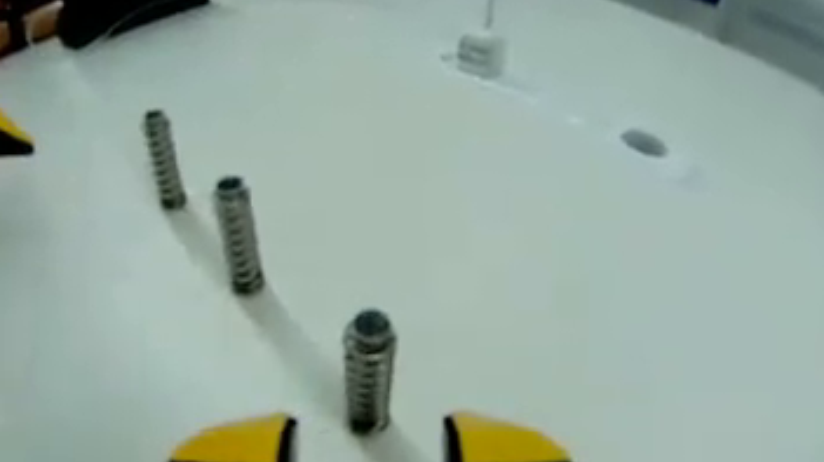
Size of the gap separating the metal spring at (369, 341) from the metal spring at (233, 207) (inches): 3.0 inches
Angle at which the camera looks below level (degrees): 40 degrees
